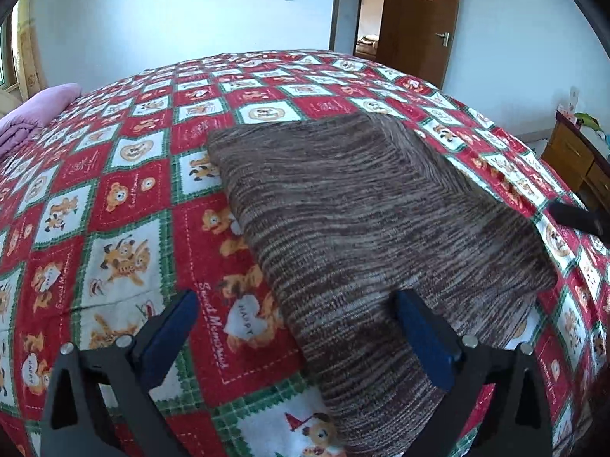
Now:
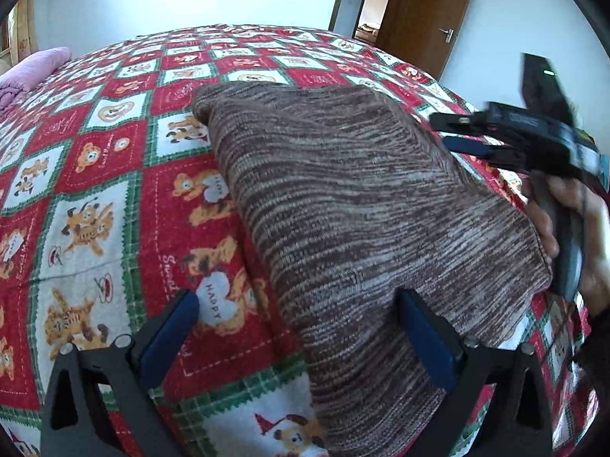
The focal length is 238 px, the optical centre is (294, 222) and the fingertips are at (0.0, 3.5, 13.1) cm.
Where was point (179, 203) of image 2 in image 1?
[209, 237]
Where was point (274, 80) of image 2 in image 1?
[279, 116]
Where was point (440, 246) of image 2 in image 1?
[433, 264]
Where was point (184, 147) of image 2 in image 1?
[208, 185]
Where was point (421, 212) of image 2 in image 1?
[412, 236]
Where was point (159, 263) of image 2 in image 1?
[196, 289]
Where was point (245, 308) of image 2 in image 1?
[274, 324]
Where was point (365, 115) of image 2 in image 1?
[359, 142]
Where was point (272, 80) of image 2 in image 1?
[277, 116]
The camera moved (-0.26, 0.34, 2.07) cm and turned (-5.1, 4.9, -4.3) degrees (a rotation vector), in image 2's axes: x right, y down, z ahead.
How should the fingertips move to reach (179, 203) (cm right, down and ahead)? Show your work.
Same point in image 1: (209, 237)
Lens distortion: small
Without the rotation = (209, 237) rotated by (5.1, -4.9, 4.3) degrees = (185, 209)
Disparity in x = 185 - 179 = 6 px, too small to triangulate
Depth ≈ 14.4 cm
Right of the camera ≈ -7.7 cm
Down from the camera ≈ -1.2 cm
From the fingertips = (right, down, depth) - fingertips = (-7.7, -1.2, 14.4) - (0.0, 3.5, 13.1) = (-7.7, -4.7, 1.3) cm
Between the fingers? no
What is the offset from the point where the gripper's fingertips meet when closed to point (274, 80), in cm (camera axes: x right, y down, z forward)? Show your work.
Same point in image 1: (279, 116)
Lens distortion: too large to triangulate
Depth ≈ 27.7 cm
Right of the camera ≈ -2.8 cm
Down from the camera ≈ -18.9 cm
From the fingertips = (right, down, depth) - fingertips = (-2.8, -18.9, 27.7) - (0.0, 3.5, 13.1) = (-2.8, -22.4, 14.6) cm
Between the fingers? no
